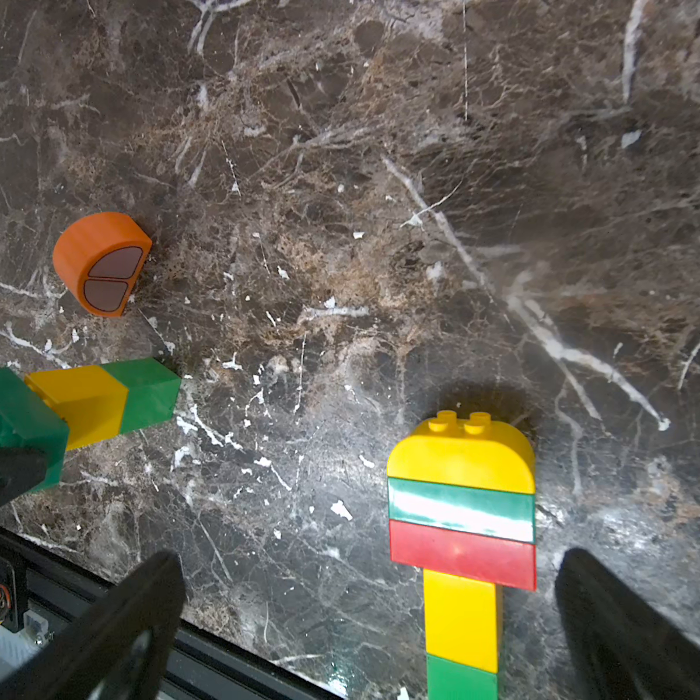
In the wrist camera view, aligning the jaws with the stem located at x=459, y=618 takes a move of 1.5 inches to the right and 3.6 inches down.
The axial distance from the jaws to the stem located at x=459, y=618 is 1.7 inches.
